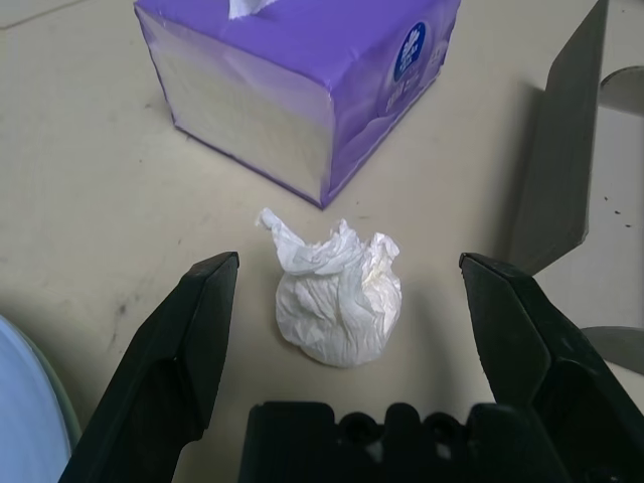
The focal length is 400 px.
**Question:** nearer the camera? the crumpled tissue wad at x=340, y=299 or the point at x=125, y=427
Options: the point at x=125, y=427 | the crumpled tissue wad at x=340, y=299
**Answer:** the point at x=125, y=427

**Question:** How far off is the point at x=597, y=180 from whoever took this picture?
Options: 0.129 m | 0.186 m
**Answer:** 0.186 m

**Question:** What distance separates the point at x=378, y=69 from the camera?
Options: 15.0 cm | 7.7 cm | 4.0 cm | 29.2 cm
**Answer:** 15.0 cm

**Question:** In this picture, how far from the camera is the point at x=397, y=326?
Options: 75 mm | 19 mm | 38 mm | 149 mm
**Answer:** 149 mm

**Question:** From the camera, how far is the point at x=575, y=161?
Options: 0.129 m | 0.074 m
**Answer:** 0.129 m

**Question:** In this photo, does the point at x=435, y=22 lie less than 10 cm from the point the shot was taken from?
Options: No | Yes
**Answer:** No

